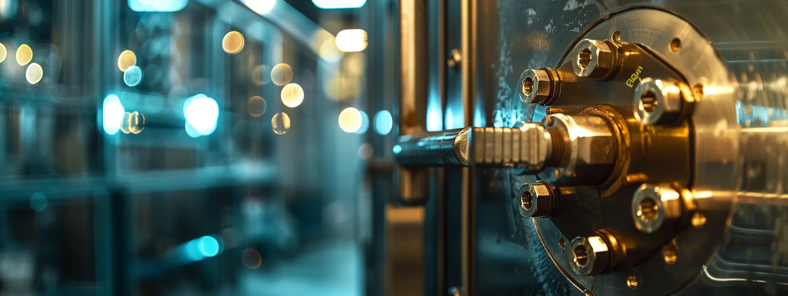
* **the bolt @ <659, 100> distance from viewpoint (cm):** 48.0
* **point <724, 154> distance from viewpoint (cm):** 46.5
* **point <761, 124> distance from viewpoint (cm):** 44.9
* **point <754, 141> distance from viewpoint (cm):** 45.2
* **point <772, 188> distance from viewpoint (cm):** 44.5
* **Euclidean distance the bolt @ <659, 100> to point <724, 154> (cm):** 5.1
